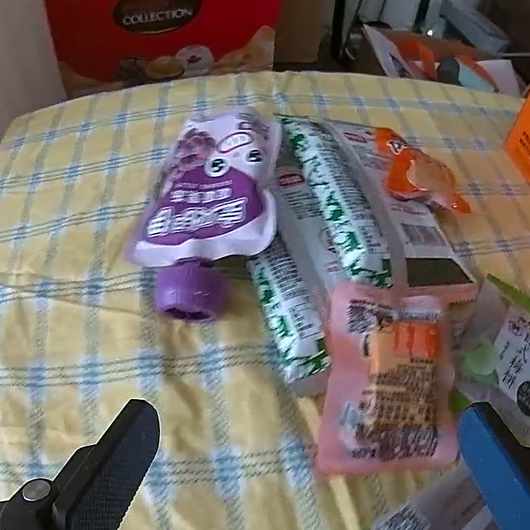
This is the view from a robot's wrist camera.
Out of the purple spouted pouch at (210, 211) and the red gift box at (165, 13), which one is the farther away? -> the red gift box
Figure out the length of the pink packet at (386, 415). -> 3.0 in
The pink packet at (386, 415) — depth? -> 6.1 in
